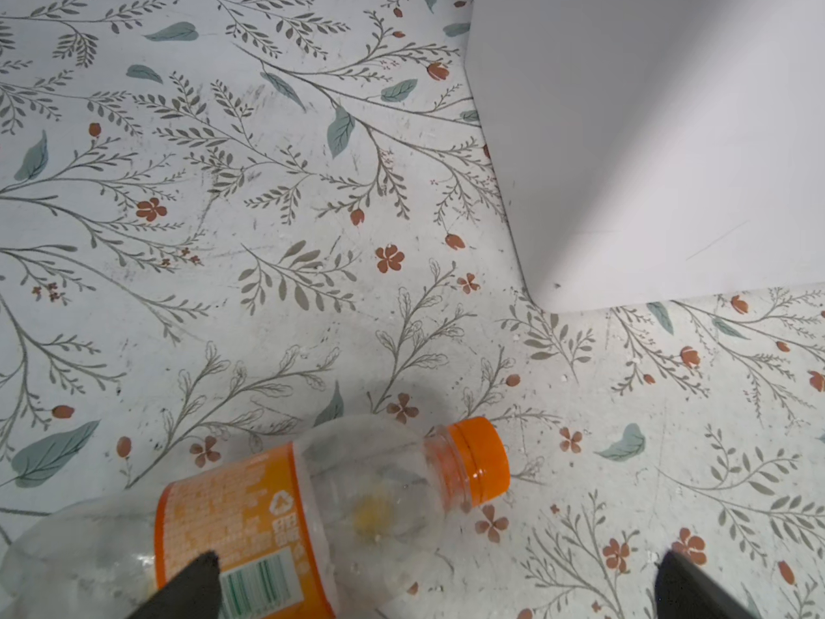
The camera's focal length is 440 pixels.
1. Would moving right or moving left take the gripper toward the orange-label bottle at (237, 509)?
Left.
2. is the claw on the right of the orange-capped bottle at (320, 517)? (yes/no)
Yes.
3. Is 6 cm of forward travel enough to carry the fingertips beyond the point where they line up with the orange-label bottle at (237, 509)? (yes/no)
Yes.
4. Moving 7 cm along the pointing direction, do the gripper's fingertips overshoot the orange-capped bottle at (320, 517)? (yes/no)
Yes.
